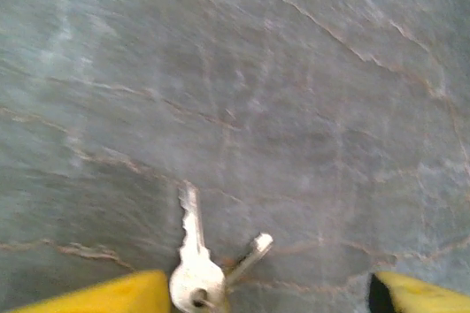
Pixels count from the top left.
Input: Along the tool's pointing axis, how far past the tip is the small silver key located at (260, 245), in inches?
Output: Close to 1.0 inches.
